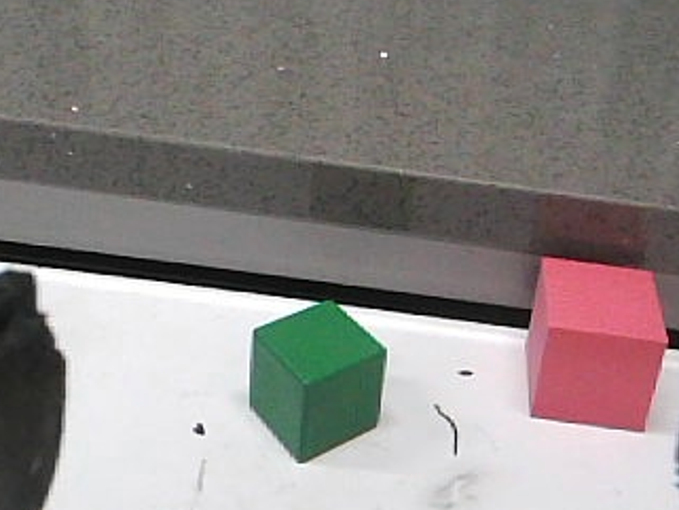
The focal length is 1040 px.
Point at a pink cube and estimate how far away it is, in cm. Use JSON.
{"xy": [597, 326], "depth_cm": 51.7}
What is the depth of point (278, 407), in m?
0.504
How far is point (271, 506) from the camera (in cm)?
47.6
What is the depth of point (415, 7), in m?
0.785
